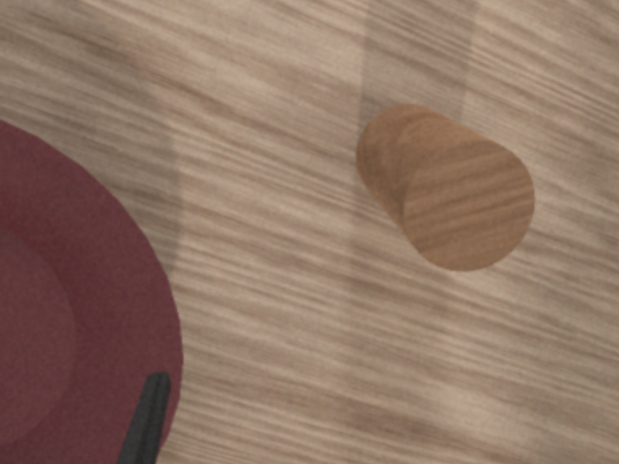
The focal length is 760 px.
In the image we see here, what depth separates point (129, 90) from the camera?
0.23 meters

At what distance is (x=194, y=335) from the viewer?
0.26m

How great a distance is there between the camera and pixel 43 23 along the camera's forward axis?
0.22 metres

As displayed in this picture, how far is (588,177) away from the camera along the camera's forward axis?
260 mm

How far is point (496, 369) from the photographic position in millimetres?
278

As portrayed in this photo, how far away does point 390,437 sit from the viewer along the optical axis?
0.28 m

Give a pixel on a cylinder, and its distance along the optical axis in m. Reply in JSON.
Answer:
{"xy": [445, 187], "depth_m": 0.186}

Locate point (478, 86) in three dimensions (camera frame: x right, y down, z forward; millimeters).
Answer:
(55, -47, 245)

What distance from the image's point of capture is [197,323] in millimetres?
257

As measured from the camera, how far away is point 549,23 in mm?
242

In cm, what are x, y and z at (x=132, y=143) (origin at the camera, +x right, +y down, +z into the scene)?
(-5.5, -2.7, 23.7)
